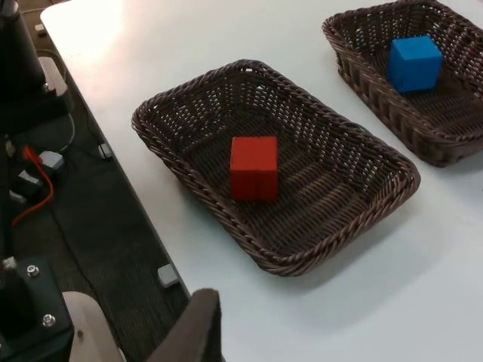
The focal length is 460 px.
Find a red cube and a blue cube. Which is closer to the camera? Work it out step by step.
Red cube: at (255, 167), depth ≈ 46.6 cm
Blue cube: at (415, 62), depth ≈ 58.4 cm
Compare the depths: 46.6 < 58.4
Answer: red cube
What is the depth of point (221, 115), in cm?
60.2
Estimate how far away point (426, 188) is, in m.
0.53
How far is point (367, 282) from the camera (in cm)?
44.4
